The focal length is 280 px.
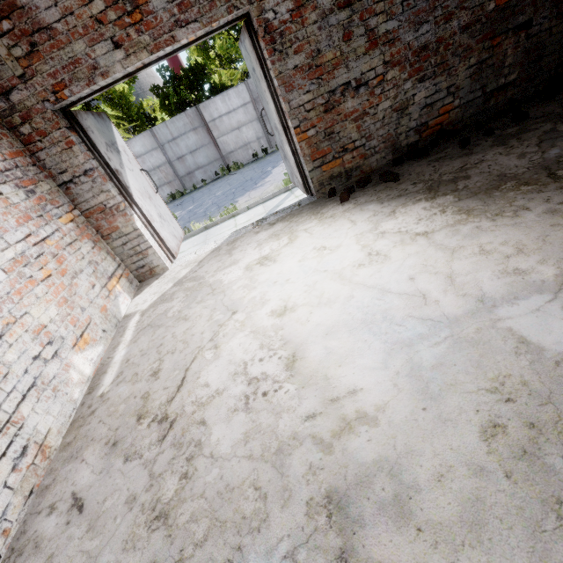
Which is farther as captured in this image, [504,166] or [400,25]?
[400,25]

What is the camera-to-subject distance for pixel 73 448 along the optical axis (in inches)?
79.7

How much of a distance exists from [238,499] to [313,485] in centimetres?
37

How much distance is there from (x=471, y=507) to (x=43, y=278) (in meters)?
3.43

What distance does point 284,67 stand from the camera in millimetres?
3238

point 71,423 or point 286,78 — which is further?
point 286,78

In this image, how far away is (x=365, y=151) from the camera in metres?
3.87

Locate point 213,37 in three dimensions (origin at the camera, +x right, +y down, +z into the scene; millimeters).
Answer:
(-4409, -15786, 18203)

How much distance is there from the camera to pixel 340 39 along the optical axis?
321cm

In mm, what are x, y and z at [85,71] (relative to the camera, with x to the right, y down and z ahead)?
(-2049, -2197, 2947)

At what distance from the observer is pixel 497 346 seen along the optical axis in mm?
1413

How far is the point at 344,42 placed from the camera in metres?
3.23

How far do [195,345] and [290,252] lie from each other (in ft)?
4.49

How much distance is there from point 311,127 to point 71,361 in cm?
368

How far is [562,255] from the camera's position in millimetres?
1682

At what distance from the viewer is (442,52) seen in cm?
346

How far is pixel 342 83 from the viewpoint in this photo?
3.42 meters

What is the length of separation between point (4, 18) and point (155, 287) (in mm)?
2963

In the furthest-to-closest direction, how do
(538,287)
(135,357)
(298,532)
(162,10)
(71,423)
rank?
(162,10) > (135,357) > (71,423) > (538,287) > (298,532)

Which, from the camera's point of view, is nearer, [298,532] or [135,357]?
[298,532]

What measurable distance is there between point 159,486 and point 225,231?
24.4 feet

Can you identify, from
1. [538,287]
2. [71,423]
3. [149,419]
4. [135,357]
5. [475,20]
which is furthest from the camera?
[475,20]

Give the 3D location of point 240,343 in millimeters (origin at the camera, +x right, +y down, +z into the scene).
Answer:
(-321, 487, 2209)
